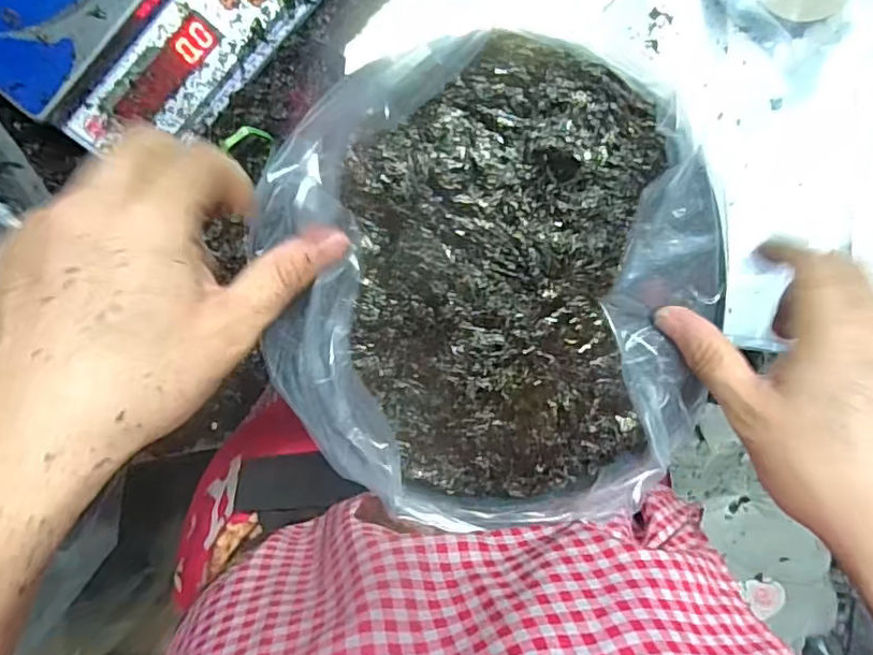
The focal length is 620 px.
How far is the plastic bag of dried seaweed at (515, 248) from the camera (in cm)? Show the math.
Opposite edges: (487, 27), (487, 529)
Real size ~ 22.4 cm
Size in the image = 529 - 27 = 502 px
Depth = focal length * real size / size in the image = 620 * 22.4 / 502 = 27.7 cm
